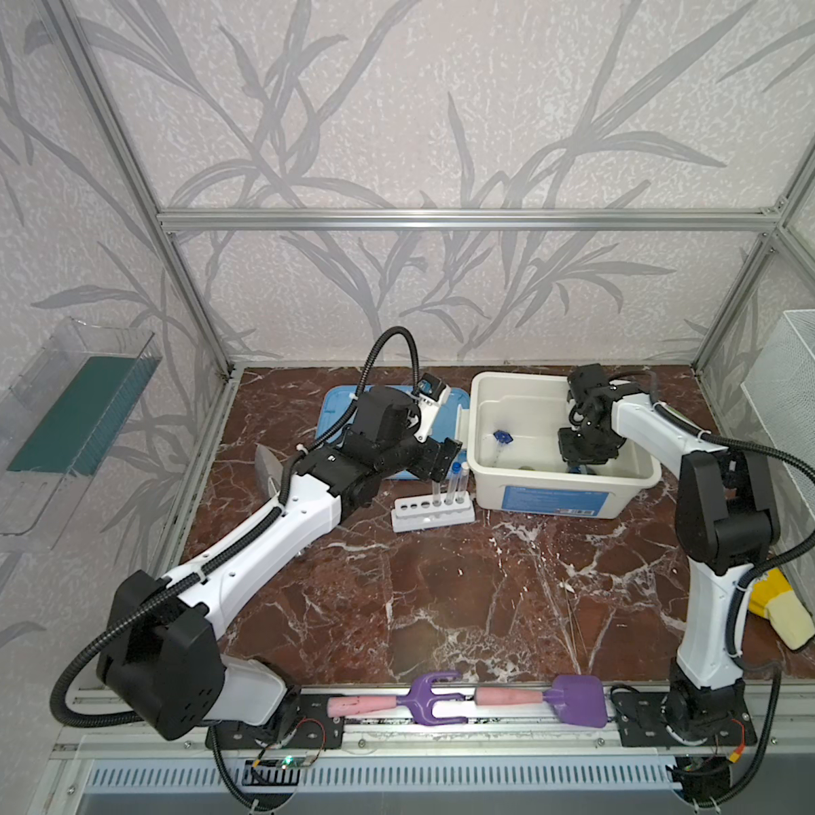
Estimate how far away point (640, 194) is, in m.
0.97
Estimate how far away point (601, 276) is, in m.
1.11
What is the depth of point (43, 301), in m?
0.72
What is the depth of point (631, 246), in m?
1.06
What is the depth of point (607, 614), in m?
0.86
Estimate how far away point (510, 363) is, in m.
1.28
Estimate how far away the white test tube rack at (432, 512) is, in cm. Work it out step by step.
Real size ≈ 16.2 cm
Edges: (390, 516), (474, 507)
Size in pixels = √((474 - 390)² + (516 - 507)²) = 84 px
Focal length ≈ 500 px
Depth = focal length · real size / size in pixels = 500 · 16.2 / 84 = 96.4 cm
